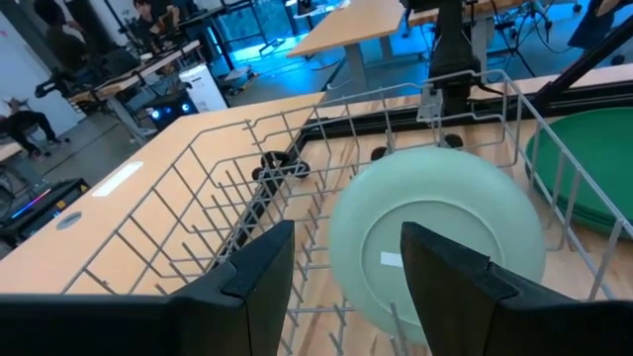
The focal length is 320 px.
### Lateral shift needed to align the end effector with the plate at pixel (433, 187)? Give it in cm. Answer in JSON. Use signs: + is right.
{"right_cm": 8.5}

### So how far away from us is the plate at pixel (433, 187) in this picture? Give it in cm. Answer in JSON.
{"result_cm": 26.8}

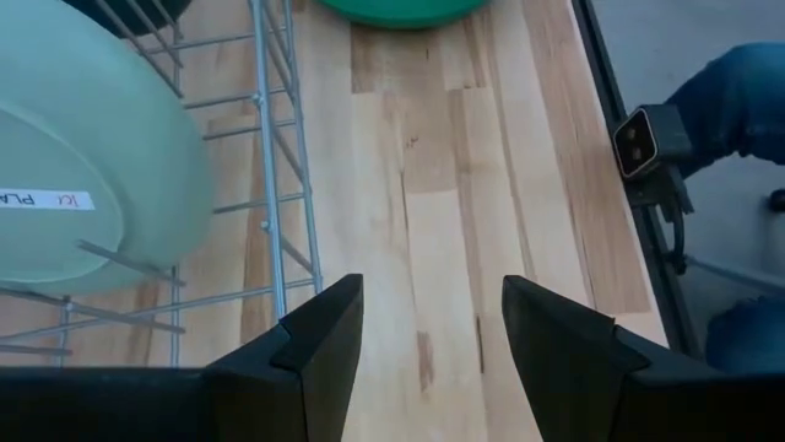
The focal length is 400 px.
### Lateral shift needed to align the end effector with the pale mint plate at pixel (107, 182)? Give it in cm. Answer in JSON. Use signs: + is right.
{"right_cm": -15.2}

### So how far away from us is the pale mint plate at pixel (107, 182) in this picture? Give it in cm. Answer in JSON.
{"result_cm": 19.2}

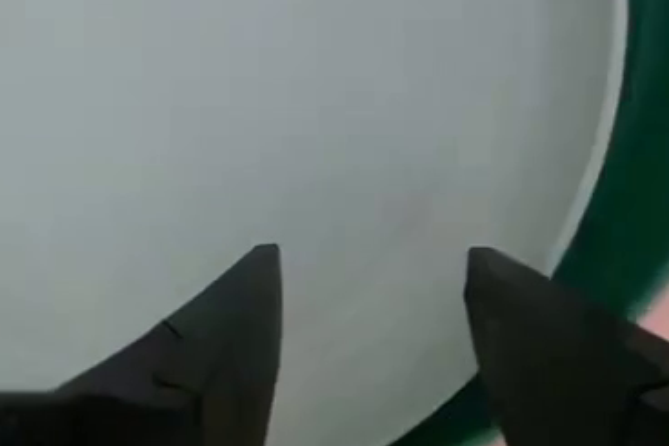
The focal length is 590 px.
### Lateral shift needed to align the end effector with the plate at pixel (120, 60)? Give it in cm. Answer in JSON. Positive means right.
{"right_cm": -6.8}

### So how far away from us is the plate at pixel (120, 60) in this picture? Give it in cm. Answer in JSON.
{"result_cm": 16.6}

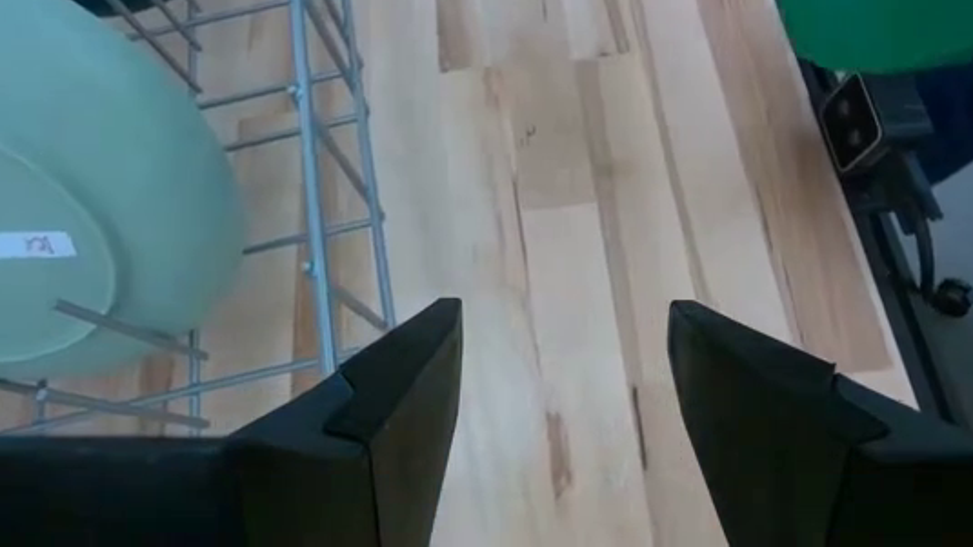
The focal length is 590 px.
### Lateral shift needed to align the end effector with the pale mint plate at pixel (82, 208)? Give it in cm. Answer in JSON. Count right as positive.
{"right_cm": -15.8}

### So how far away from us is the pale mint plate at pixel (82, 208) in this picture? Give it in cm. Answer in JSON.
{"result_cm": 20.1}

